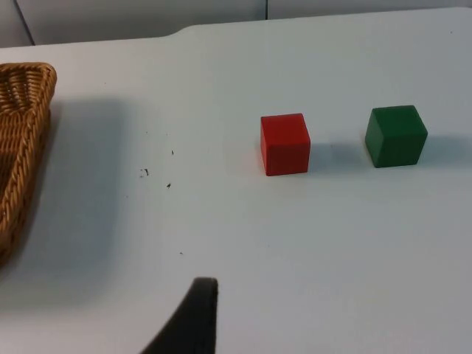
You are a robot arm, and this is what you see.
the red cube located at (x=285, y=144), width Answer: I'd say 5 centimeters.
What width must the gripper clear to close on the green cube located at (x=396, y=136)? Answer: Looks like 7 centimeters.
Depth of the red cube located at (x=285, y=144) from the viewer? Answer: Roughly 47 centimeters from the viewpoint.
